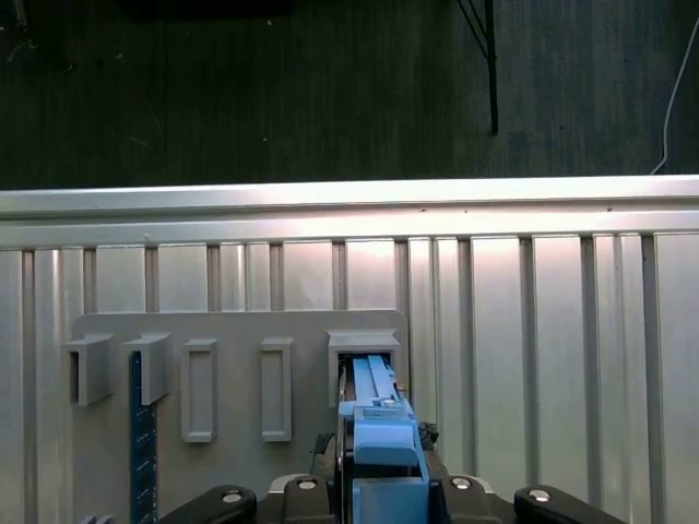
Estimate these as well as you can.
* **the blue-edged card at 137,438 or the blue bracket at 381,431 farther away:** blue-edged card
* **distance the spot at 410,38 to the blue-edged card at 137,438 (cm):** 112
* **the spot at 561,499 depth estimate (cm):** 10
* **dist the blue bracket at 381,431 to the spot at 561,499 (cm):** 5
* **the spot at 227,403 or the spot at 448,78 in front:** spot at 227,403
* **measured depth of the spot at 410,38 (cm):** 109
